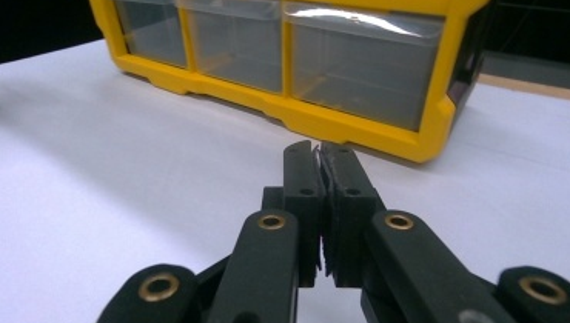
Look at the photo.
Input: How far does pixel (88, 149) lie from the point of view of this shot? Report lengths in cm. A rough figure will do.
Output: 28cm.
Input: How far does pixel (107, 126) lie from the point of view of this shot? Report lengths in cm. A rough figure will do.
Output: 31cm.
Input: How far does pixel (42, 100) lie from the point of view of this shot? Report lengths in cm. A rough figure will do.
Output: 36cm.
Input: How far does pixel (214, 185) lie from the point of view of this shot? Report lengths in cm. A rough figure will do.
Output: 24cm.
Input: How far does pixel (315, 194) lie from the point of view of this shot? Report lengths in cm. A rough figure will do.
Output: 8cm.
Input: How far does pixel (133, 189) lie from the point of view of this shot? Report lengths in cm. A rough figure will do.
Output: 24cm.
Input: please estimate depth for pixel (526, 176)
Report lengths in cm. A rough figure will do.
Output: 24cm.
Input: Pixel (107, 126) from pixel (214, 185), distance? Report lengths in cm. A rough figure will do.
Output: 14cm.
